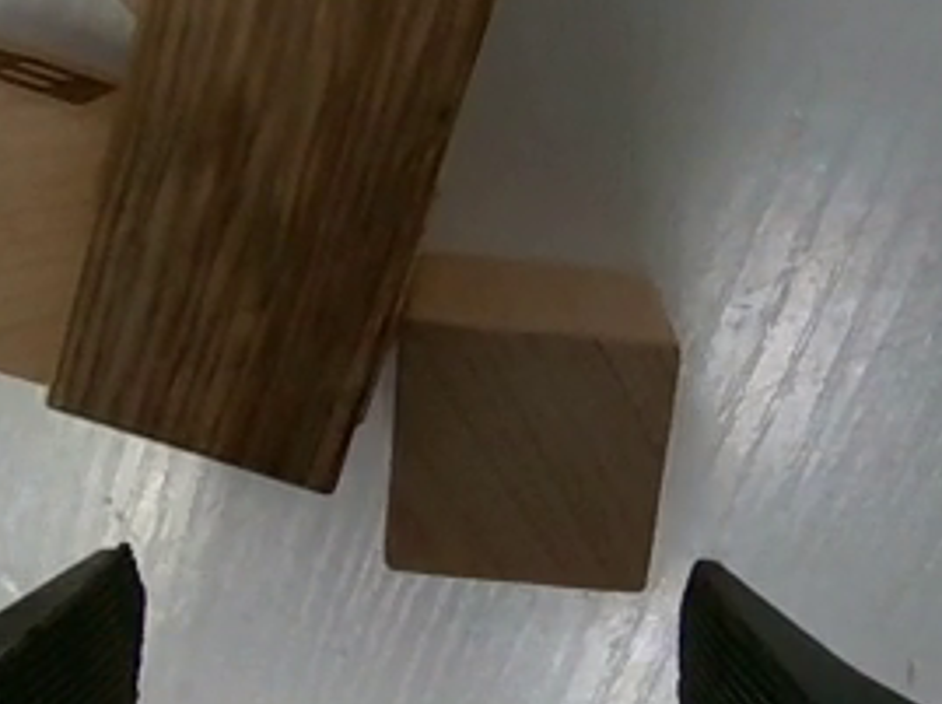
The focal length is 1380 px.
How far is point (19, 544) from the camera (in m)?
0.189
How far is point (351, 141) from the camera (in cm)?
12.4
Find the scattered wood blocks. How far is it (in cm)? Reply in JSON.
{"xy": [281, 131], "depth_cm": 12.4}
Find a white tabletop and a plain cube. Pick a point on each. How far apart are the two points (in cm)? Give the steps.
White tabletop: pixel (884, 96), depth: about 16.4 cm
Plain cube: pixel (534, 422), depth: about 14.8 cm
Difference across the image: about 5.8 cm
Depth difference = 16.4 - 14.8 = 1.6 cm
Straight-line distance = sqrt(difference across the image^2 + depth difference^2) = sqrt(5.8^2 + 1.6^2) = 6.0 cm
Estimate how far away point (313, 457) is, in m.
0.135
